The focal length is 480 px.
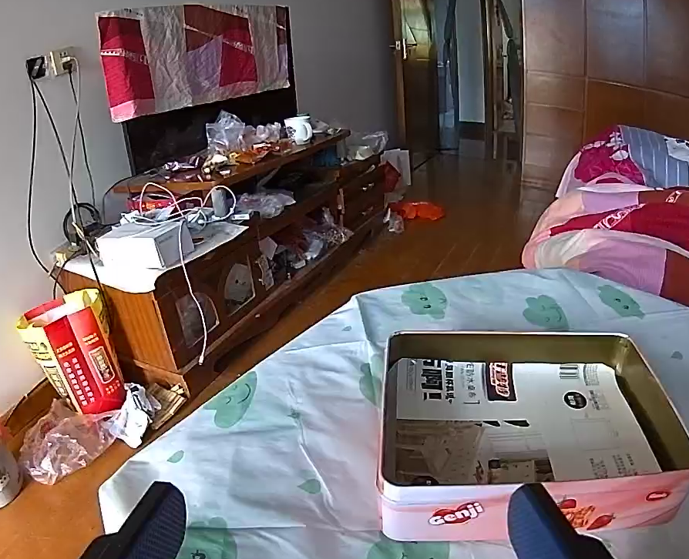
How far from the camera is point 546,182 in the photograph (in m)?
3.058

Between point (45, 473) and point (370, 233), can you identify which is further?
point (370, 233)

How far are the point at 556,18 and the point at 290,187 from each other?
2198 mm

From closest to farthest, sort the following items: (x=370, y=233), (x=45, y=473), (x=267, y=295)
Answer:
(x=45, y=473) → (x=267, y=295) → (x=370, y=233)

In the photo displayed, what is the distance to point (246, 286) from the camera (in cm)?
147.6

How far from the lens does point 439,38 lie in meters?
3.789

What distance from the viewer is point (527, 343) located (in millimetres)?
348

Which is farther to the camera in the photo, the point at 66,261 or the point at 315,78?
the point at 315,78

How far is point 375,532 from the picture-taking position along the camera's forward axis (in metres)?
0.246

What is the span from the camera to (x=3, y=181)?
1079mm

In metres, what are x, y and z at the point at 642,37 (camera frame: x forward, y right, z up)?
(2.267, 1.826, 1.620)

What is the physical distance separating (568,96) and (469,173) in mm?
1026

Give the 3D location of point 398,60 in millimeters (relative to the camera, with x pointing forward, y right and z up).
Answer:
(3067, 371, 1553)

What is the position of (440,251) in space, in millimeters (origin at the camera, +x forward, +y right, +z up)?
(2132, 434, 134)

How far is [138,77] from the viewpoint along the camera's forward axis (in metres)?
1.242

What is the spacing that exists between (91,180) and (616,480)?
1548 millimetres

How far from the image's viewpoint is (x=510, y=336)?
13.62 inches

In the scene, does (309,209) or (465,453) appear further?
(309,209)

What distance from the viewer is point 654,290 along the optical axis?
23.34 inches

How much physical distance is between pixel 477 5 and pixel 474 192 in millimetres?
2403

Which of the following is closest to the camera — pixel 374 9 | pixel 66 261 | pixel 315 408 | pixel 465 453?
pixel 465 453

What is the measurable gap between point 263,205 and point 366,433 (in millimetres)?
1266

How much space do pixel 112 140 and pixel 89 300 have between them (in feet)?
1.838
